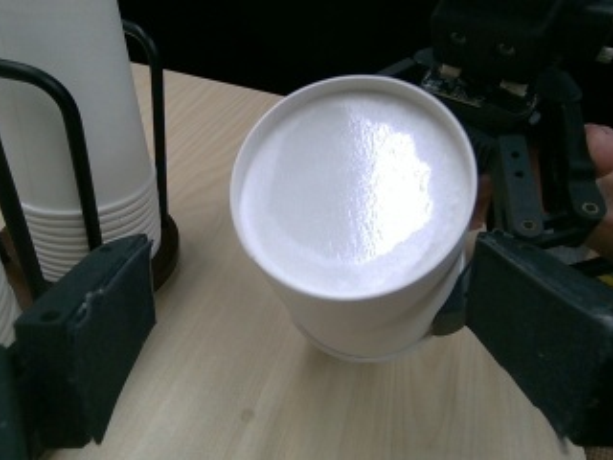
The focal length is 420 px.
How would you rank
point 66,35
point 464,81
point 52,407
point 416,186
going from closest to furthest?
point 52,407, point 416,186, point 66,35, point 464,81

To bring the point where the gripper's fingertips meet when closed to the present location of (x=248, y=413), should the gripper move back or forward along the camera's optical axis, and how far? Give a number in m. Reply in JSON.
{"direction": "forward", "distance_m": 0.074}

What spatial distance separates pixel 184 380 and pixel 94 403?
0.433 ft

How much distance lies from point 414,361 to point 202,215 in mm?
171

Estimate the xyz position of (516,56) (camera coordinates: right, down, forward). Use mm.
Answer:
(82, -69, 171)

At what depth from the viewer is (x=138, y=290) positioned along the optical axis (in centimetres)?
8.8

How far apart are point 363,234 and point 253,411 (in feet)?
0.44

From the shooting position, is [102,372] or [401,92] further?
[401,92]

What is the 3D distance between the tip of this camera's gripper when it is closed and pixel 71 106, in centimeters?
10.8

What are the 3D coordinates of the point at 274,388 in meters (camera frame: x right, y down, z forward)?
(-0.016, 0.076, 0.199)

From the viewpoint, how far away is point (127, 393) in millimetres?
182

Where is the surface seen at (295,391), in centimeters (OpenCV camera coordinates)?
(-0.5, 7.8, 20.0)

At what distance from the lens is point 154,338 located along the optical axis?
8.20 inches

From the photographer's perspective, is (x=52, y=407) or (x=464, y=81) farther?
(x=464, y=81)

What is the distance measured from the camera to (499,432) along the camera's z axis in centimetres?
20.3

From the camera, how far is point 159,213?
242mm

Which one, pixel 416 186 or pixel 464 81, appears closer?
pixel 416 186

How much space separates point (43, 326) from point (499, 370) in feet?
0.76

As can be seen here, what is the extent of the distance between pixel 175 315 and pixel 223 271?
44mm

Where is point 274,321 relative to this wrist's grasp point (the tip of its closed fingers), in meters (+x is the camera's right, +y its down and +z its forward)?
(-0.018, 0.045, 0.119)

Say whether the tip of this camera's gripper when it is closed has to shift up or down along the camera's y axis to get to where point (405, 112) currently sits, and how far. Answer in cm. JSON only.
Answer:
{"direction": "up", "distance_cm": 3.3}

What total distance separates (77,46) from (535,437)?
0.866 feet

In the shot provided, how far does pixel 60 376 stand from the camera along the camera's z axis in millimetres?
63

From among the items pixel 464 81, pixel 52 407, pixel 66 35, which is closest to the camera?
pixel 52 407

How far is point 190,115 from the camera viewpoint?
16.83 inches

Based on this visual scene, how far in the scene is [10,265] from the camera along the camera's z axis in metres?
0.21

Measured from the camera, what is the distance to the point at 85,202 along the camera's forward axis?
0.564ft
